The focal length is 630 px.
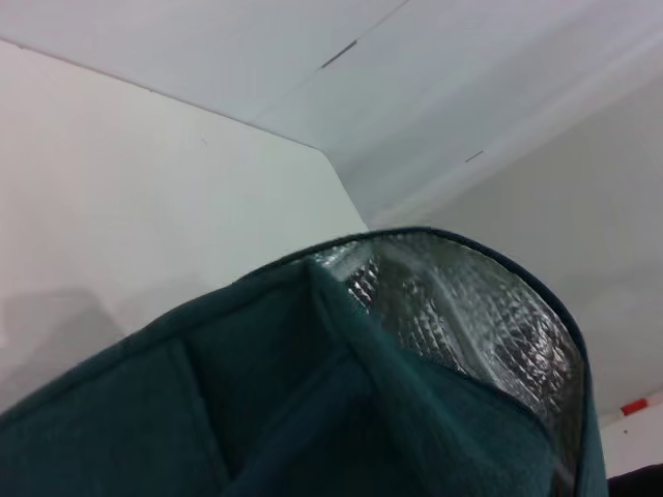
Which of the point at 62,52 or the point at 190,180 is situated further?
the point at 190,180

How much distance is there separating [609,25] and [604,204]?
540 mm

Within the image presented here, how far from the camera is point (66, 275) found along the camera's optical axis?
0.336 metres

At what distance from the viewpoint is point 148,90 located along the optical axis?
1.722ft

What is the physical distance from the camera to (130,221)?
0.409 m

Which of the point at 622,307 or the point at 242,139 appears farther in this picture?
the point at 622,307

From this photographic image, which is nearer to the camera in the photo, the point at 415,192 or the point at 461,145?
the point at 461,145

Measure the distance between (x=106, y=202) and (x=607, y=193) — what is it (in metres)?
1.198

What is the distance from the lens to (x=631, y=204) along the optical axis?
133.0 centimetres

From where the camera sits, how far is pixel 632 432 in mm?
1413

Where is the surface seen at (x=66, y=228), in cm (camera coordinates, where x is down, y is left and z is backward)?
(-1.3, 14.4, -35.5)

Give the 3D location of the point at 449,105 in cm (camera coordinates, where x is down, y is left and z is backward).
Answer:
(-20.7, -17.5, -89.5)

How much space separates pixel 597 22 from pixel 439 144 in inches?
11.58

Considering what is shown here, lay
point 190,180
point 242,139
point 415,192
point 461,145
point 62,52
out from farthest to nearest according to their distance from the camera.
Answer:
point 415,192
point 461,145
point 242,139
point 190,180
point 62,52

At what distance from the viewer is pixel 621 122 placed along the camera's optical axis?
1.313 metres

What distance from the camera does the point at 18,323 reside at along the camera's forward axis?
0.963 feet

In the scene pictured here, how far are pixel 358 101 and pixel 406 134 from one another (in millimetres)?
200

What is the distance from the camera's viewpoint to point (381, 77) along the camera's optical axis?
0.710 m

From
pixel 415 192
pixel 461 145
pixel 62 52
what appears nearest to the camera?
pixel 62 52

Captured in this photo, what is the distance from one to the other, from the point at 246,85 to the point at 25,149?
0.267 m

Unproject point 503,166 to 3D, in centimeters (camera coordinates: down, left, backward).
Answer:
(-18.7, -39.2, -138.9)

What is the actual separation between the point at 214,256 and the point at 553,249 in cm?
108.6

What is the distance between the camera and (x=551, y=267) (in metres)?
1.398
